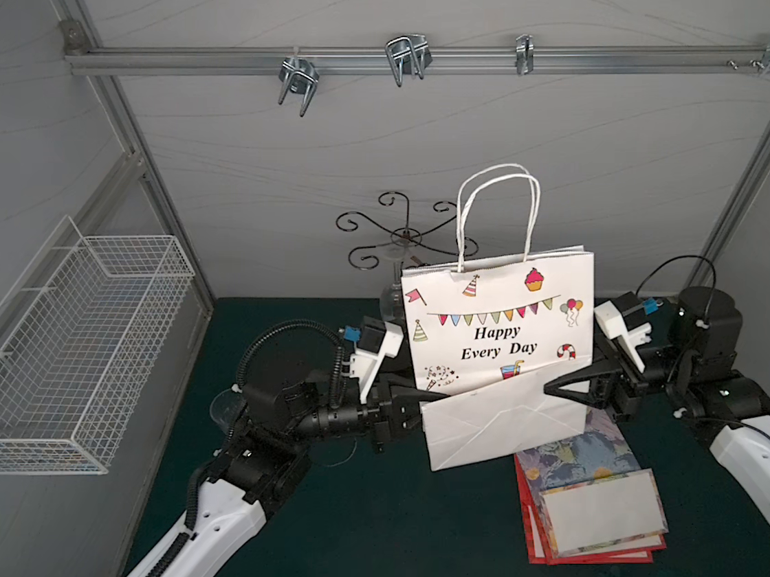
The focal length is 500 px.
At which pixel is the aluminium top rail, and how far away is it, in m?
(420, 62), 0.743 m
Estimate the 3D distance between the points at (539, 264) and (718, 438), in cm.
26.5
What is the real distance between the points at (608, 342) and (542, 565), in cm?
42.9
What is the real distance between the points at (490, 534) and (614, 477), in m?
0.237
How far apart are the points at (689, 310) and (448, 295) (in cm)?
26.7
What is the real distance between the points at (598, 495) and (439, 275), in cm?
55.1
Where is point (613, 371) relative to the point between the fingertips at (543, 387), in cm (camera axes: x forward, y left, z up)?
-1.7, -7.8, 2.1
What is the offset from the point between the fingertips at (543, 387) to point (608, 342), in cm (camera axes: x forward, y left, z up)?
0.7, -8.0, 5.5
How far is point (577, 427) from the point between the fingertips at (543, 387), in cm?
10.0
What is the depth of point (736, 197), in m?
1.034
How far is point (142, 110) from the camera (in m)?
0.905
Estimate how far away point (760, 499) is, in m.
0.496
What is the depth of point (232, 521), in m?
0.484
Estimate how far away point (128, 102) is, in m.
0.890
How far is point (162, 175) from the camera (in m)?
0.999
